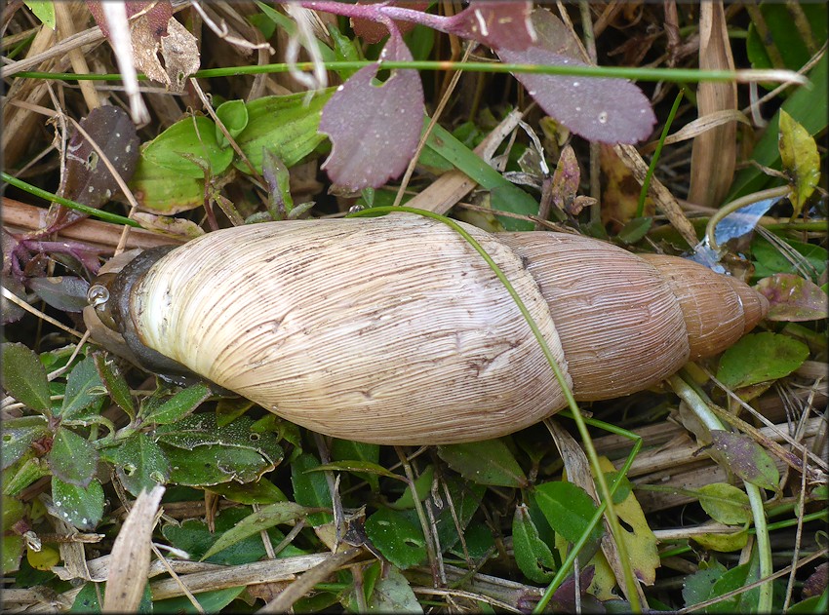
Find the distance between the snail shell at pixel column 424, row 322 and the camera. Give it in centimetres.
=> 8.6
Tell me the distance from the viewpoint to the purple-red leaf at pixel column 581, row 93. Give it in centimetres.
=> 8.5
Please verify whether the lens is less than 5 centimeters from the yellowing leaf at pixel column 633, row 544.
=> no
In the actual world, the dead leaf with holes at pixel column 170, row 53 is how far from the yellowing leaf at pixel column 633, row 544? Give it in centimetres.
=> 6.4
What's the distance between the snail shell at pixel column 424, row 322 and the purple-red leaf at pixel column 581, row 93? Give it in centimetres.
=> 2.3
